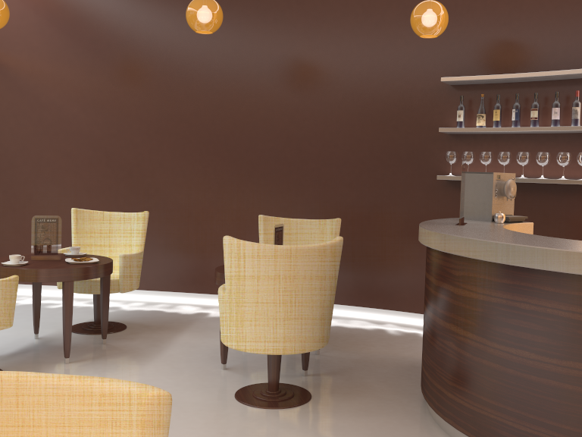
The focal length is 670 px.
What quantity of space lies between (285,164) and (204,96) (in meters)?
1.11

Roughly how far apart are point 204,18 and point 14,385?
4.40 metres

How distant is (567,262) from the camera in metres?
2.85

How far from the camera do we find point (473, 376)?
11.0ft

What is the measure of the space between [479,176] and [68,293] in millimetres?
2983

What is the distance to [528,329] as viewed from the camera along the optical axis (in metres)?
3.05

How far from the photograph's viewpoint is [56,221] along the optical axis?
511 cm

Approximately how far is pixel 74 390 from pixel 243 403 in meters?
2.88

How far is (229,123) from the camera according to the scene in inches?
272

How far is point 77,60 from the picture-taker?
713 cm

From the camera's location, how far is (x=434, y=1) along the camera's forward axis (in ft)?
16.9

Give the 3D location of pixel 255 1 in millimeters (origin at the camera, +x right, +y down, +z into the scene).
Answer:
(-363, -2195, 6769)

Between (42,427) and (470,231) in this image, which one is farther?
(470,231)

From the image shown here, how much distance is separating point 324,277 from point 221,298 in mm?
629

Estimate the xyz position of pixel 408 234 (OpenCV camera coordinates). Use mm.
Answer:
(1113, 155, 6354)

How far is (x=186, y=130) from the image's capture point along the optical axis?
7.00 meters

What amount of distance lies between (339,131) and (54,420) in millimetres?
5511

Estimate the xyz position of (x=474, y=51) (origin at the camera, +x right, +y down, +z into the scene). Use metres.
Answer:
(1.65, -1.50, 5.96)

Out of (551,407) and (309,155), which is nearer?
(551,407)

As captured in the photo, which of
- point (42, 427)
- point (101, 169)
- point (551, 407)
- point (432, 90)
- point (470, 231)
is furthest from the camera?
point (101, 169)

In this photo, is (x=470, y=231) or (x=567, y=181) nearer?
(x=470, y=231)

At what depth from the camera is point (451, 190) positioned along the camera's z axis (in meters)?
6.13

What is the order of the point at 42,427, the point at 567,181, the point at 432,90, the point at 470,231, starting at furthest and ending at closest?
1. the point at 432,90
2. the point at 567,181
3. the point at 470,231
4. the point at 42,427
